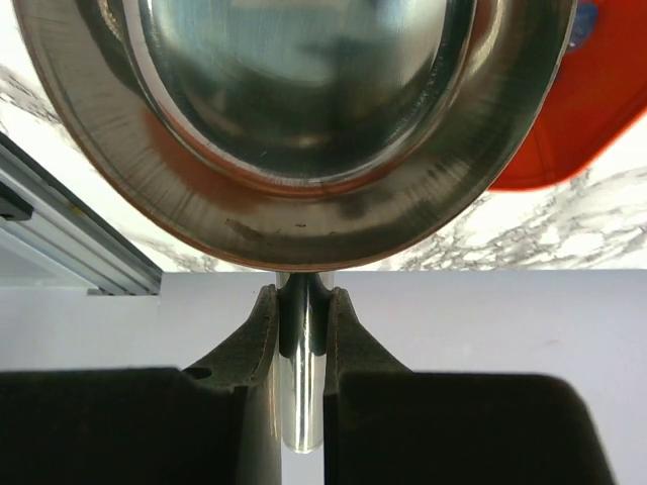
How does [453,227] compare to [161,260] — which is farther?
[161,260]

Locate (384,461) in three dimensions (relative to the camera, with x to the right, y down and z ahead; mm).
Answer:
(4, 16, 30)

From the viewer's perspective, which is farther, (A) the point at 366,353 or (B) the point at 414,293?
(B) the point at 414,293

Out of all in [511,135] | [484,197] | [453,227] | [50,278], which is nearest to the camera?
[511,135]

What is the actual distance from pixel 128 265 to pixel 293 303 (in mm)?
369

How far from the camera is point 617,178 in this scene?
0.274m

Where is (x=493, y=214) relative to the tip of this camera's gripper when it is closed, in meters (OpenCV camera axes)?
(0.144, -0.044, 0.176)

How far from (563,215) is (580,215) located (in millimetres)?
14

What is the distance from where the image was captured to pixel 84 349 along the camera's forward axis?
480 millimetres

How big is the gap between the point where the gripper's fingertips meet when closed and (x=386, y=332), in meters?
0.346

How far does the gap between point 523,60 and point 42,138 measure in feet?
0.850

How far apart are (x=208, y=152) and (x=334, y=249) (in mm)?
53

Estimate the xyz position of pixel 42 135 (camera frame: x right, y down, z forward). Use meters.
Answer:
(-0.168, -0.065, 0.233)

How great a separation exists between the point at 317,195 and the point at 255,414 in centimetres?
9.0

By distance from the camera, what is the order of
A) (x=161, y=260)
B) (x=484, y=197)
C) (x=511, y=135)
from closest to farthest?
(x=511, y=135) → (x=484, y=197) → (x=161, y=260)

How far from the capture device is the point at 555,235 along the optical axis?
363mm

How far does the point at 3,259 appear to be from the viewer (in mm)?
411

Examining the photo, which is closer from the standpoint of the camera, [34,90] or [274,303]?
[274,303]

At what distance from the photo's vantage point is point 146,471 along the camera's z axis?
3.2cm

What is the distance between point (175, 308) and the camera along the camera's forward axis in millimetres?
494

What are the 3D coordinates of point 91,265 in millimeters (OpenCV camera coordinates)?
(-253, 22, 424)

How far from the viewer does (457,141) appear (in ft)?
0.415

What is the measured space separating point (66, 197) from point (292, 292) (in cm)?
28.0

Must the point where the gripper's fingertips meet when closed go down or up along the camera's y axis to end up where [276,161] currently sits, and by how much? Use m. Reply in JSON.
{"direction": "up", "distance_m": 0.049}

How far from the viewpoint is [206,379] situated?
69mm

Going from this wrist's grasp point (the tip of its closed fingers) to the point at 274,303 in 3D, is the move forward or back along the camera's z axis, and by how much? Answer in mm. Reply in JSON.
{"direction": "back", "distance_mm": 24}

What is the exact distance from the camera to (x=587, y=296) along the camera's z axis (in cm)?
49.1
